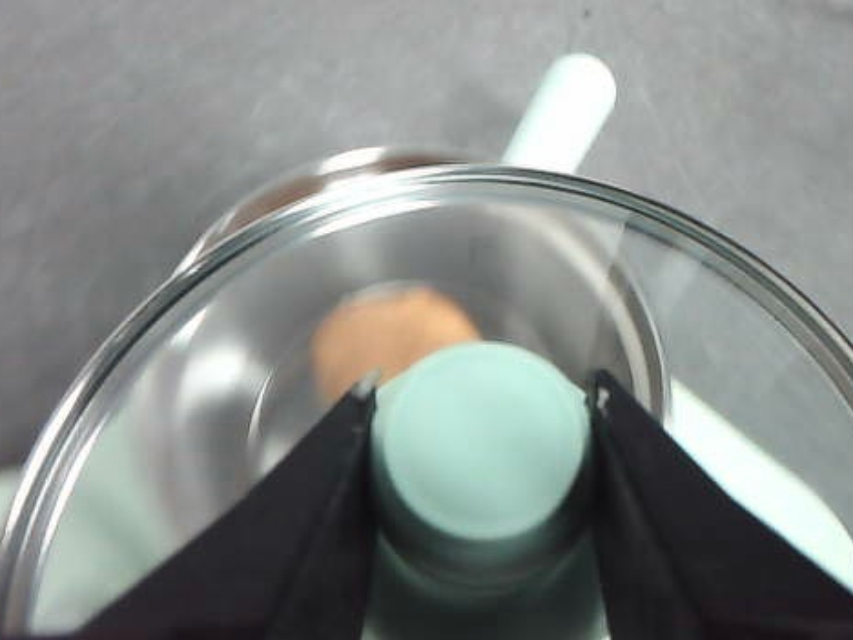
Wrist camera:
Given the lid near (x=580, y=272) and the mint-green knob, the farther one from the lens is the lid.
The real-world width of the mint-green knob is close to 3 cm.
